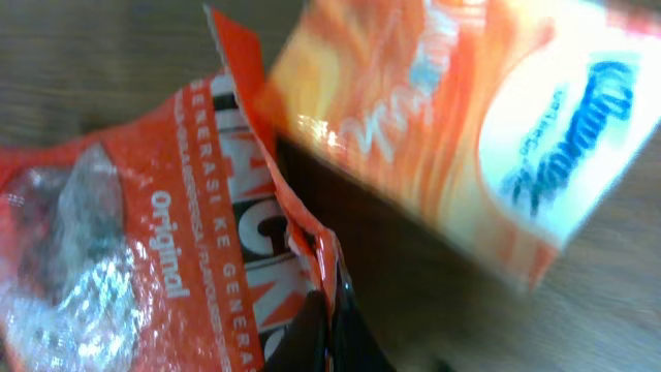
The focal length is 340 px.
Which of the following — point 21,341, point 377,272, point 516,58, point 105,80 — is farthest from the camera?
point 105,80

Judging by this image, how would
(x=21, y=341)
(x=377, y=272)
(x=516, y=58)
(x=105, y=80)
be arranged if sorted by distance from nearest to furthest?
(x=516, y=58) → (x=377, y=272) → (x=21, y=341) → (x=105, y=80)

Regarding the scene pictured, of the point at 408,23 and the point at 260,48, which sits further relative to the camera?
the point at 260,48

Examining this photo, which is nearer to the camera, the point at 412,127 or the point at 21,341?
the point at 412,127

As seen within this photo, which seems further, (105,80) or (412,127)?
(105,80)

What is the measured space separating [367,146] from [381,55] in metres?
0.026

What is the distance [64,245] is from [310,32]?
0.113 metres

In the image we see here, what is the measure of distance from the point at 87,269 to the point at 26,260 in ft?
0.086

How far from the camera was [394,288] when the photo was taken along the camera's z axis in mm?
99

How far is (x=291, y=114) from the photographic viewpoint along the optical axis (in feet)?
0.343

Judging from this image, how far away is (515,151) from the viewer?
80mm

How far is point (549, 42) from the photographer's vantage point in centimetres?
7.7

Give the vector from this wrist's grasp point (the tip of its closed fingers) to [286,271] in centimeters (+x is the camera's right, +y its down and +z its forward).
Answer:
(-1.2, -0.9, 0.8)

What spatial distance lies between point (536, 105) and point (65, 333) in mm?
164

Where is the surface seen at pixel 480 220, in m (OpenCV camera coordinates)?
(0.040, 0.009, 0.086)

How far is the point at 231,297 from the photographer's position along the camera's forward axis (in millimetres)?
104

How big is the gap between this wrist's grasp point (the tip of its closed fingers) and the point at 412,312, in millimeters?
25

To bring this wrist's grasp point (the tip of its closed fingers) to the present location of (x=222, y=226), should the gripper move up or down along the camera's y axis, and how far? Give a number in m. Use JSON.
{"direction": "up", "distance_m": 0.022}

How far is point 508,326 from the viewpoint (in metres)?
0.087

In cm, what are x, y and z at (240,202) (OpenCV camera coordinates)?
(-2.7, 0.5, 10.5)

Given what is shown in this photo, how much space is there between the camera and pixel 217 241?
4.16 inches

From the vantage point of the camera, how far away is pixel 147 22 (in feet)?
0.462

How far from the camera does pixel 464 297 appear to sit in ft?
0.299

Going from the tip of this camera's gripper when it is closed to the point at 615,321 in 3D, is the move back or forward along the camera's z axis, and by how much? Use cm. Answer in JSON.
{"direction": "back", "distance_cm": 1.7}

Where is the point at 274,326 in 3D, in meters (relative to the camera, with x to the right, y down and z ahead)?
(-0.016, 0.043, 0.101)

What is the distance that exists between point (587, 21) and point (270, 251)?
0.329ft

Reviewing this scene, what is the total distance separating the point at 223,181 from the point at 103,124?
0.086 m
